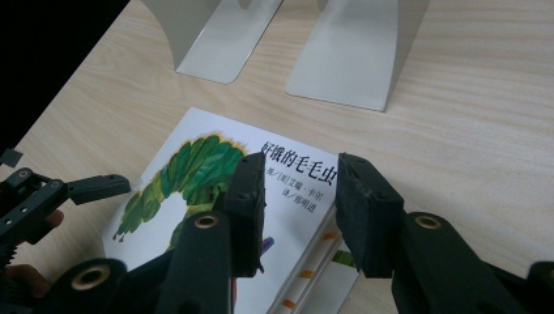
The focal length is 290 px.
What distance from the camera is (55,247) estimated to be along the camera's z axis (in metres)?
0.274

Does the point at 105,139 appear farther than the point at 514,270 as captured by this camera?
Yes

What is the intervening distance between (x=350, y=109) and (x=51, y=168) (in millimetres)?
348

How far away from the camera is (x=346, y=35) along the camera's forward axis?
231 mm

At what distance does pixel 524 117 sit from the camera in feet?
0.520

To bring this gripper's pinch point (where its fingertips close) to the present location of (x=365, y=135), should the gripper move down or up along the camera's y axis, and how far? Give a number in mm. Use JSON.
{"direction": "up", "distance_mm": 21}

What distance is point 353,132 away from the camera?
7.71 inches

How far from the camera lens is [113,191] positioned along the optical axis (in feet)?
0.743

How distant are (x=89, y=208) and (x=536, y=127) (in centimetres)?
35.3

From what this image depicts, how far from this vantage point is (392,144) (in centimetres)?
18.2

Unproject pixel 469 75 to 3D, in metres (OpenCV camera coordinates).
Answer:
(0.123, -0.052, 0.180)

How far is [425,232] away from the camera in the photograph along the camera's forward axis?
65mm

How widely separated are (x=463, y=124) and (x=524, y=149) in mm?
32

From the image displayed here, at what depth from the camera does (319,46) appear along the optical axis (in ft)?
0.784

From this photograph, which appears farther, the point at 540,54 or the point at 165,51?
the point at 165,51

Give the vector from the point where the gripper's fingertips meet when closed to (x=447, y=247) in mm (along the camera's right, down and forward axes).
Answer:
(27, 13, -53)

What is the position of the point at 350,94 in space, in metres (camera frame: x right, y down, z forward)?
(0.054, -0.045, 0.208)

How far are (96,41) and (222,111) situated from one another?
1.186 ft

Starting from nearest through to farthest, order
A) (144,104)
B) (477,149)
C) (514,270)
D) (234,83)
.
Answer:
(514,270) → (477,149) → (234,83) → (144,104)

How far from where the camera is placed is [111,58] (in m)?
0.377

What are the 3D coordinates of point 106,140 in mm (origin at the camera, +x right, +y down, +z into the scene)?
(-185, -18, 308)

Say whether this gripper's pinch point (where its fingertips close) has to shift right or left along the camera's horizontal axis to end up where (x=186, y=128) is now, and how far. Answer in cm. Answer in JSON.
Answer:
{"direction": "left", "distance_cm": 8.9}

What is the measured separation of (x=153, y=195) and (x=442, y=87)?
22.9 centimetres

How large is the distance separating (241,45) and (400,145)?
183 millimetres

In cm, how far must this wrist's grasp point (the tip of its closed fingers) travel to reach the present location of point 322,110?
11.2

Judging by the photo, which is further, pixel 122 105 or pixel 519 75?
pixel 122 105

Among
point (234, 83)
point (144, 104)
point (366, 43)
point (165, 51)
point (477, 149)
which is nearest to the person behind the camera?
point (477, 149)
